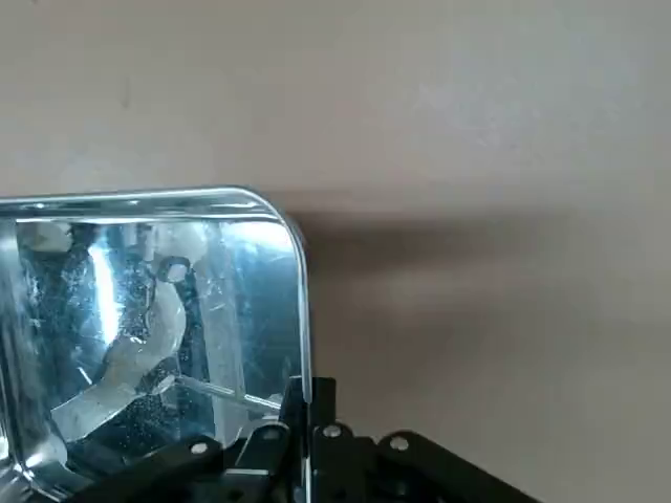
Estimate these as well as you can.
What distance is there between the point at (286, 66) and the point at (136, 413) in cm? Reply in plain English.
I'd say 21.9 cm.

Distance between the point at (559, 97) and the point at (433, 323) please
Report lengths in cm. Reply in plain English.
The distance is about 13.4 cm.

Tell me which of the point at (626, 116) and the point at (433, 323) is more distant from the lens. Reply in plain English.
The farther one is the point at (433, 323).

Is the point at (623, 30) nearer to the camera than the point at (286, 66), or the other way round? Reply in plain English.
Pretty sure it's the point at (623, 30).

Is the point at (559, 97) in front of the point at (136, 413), as seen from the camera?
Yes.

Find the distance between the point at (290, 65) and the camera. Report lengths in cm. Reply in plain English.
About 23.2 cm.

